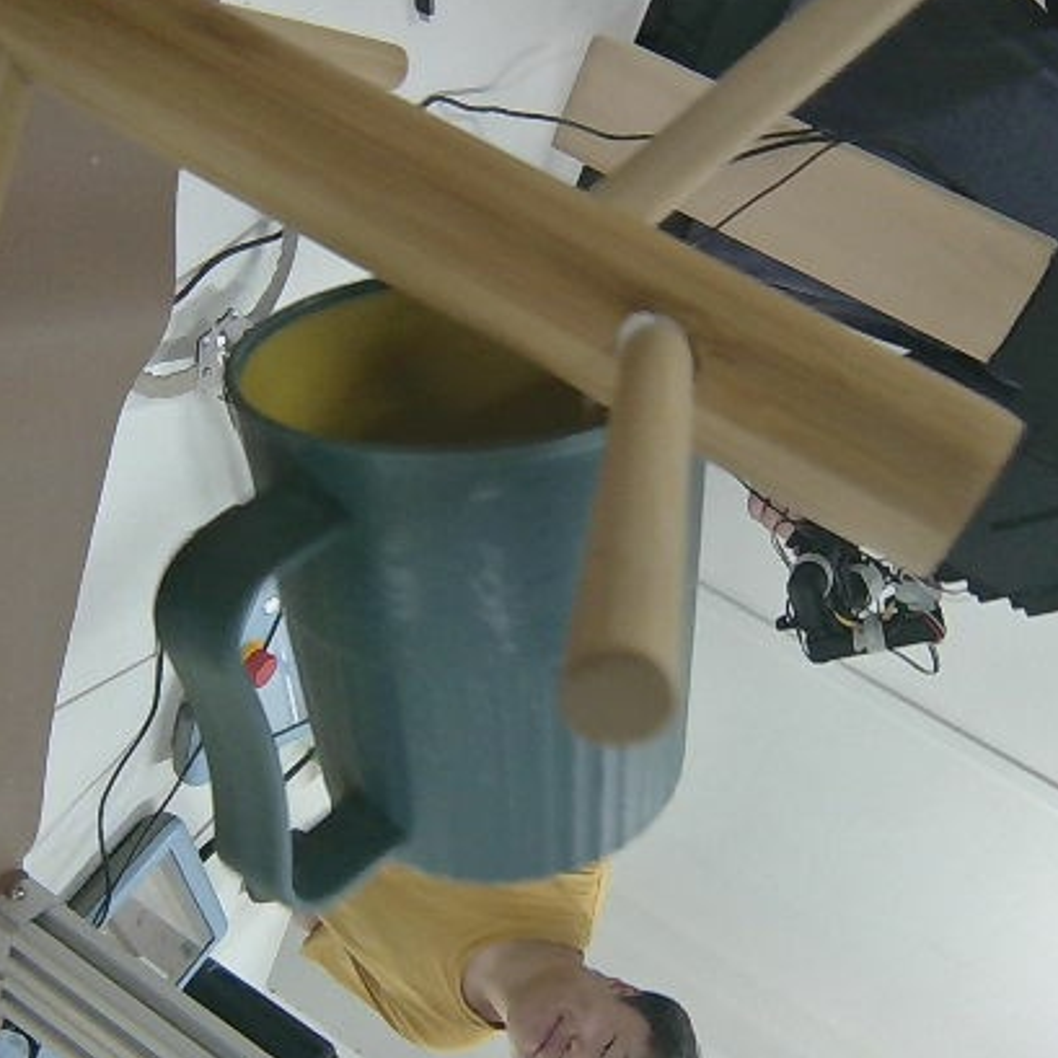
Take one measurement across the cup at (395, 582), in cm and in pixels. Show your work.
True size ~ 9.9 cm
Edges: (319, 295), (474, 878)
Size in pixels = sqrt((474 - 319)**2 + (878 - 295)**2) = 603 px
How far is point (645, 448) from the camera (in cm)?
11.9
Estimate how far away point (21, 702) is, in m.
0.531
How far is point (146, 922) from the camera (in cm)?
105.4
